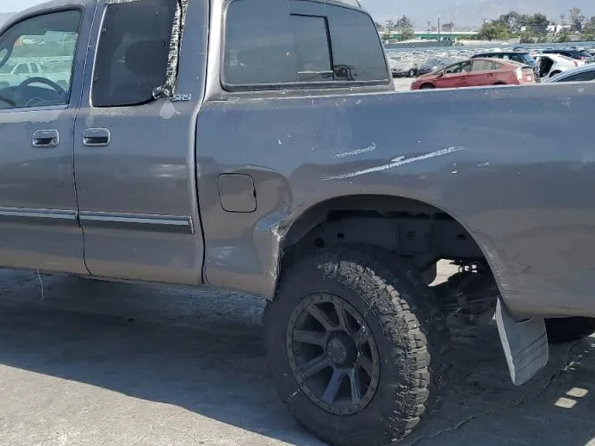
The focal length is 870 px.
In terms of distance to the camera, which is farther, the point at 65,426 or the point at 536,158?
the point at 65,426

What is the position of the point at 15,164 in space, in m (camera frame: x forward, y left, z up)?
(4.66, 1.50, 0.31)

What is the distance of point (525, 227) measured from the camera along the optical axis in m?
3.18

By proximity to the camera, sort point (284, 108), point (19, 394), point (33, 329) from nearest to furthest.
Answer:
point (284, 108) → point (19, 394) → point (33, 329)

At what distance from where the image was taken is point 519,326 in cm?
346

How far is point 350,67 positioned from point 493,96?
1.85 meters

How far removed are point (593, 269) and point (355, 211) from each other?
118 centimetres

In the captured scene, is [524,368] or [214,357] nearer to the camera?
[524,368]

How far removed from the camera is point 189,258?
413 centimetres

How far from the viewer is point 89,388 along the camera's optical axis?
4658 mm

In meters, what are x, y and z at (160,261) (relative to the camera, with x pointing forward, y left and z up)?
(4.23, 0.66, -0.19)

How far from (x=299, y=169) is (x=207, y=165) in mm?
494

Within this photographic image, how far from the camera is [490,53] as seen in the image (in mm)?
36783

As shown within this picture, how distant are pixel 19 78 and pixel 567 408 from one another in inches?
133

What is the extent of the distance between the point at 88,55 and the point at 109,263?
107cm

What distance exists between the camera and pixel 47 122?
4522 millimetres

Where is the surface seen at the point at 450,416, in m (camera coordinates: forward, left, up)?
(4.08, -0.73, -0.91)

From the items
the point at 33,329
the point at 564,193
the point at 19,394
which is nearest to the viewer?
the point at 564,193

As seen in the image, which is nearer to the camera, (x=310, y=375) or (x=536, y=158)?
(x=536, y=158)

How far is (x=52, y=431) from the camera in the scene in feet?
13.5

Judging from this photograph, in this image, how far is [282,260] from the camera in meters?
3.99

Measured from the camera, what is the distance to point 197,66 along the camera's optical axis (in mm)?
4094

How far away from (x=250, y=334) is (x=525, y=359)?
7.70ft
